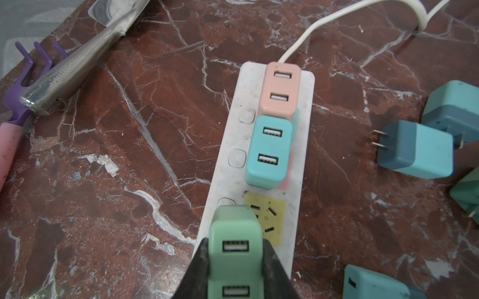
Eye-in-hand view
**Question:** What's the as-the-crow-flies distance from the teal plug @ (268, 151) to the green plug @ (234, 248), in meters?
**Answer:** about 0.056 m

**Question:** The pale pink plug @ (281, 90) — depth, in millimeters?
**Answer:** about 118 mm

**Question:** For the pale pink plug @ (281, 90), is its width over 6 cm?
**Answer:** no

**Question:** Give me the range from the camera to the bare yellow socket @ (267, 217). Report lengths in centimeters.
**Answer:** about 13.9 cm

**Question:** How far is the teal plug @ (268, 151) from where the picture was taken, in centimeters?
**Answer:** about 10.8 cm

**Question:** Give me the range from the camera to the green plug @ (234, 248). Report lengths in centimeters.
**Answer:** about 7.6 cm

